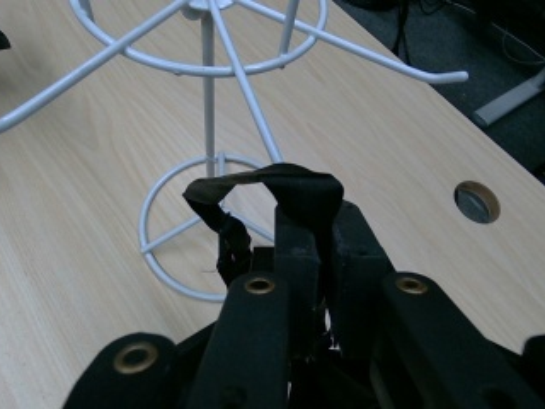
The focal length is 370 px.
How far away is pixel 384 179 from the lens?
362mm

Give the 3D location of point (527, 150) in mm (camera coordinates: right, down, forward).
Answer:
(824, -174, 1170)

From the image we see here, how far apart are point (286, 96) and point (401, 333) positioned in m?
0.364

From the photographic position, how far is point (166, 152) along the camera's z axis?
0.347m

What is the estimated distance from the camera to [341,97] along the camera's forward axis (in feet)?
1.332

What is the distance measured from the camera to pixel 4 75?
0.369 m

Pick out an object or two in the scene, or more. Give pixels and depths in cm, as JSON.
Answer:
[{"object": "strap", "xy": [278, 188], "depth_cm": 9.3}]

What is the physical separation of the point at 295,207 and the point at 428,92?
39.9 centimetres

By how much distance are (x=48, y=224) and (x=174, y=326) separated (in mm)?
134

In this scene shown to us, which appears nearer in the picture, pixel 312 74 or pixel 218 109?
pixel 218 109

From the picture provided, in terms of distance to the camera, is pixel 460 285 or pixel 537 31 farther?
pixel 537 31

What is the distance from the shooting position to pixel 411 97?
41.9cm

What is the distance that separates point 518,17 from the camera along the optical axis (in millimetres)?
1457

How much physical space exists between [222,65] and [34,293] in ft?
0.925

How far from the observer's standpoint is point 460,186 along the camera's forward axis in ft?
1.232

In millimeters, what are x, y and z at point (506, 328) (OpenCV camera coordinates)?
(198, 104, 307)

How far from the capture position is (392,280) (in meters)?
0.074

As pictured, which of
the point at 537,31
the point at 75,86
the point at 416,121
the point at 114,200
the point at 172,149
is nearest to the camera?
the point at 114,200
